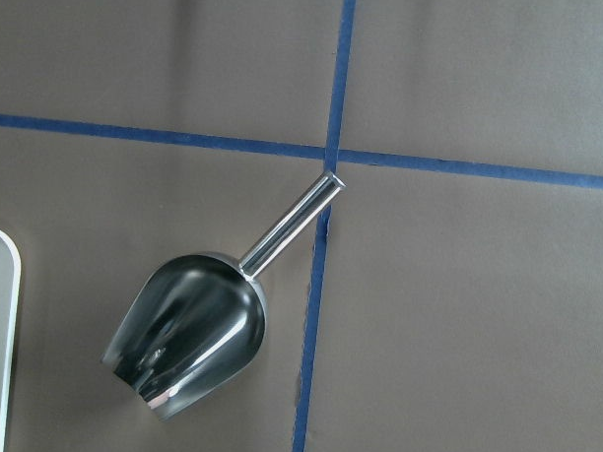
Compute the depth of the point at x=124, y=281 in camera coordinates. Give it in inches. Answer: 14.9 in.
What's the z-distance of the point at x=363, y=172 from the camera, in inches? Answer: 14.5 in.
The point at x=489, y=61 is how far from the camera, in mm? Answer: 363 mm.
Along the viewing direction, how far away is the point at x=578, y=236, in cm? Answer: 36.6 cm.
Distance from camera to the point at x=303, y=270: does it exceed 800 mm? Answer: No.
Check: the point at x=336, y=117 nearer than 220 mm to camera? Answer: No.
